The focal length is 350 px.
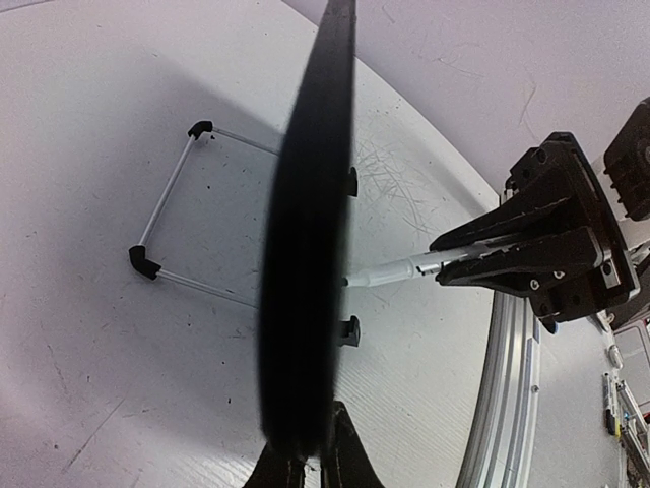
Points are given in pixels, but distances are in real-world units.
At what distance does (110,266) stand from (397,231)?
293 mm

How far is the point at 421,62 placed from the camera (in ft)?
2.067

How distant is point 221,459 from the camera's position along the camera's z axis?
0.173m

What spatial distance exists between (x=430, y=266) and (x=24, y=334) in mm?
223

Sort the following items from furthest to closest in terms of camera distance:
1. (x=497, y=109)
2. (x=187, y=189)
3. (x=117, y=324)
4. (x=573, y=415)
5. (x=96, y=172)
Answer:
(x=497, y=109) → (x=573, y=415) → (x=187, y=189) → (x=96, y=172) → (x=117, y=324)

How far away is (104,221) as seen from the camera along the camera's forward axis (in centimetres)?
21.1

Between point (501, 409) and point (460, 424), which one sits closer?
point (460, 424)

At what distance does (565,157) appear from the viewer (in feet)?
0.476

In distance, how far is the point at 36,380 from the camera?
0.452ft

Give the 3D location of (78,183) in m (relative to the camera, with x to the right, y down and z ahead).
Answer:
(-0.176, -0.040, 0.213)

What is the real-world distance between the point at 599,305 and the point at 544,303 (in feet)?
0.117

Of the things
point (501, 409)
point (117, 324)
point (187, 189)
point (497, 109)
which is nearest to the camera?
point (117, 324)

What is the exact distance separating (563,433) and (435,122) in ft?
2.065

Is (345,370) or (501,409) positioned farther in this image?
(501,409)

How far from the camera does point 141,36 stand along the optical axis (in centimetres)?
33.6

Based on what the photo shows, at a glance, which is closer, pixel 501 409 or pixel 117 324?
pixel 117 324

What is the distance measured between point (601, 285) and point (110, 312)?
28.3 centimetres

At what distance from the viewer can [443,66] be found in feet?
2.015

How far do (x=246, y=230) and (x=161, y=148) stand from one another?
104mm

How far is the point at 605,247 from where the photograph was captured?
0.416 feet

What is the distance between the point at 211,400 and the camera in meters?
0.190

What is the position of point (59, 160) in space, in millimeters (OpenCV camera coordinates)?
(-198, -60, 211)

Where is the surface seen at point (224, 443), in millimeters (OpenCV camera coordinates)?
(-55, 124, 179)
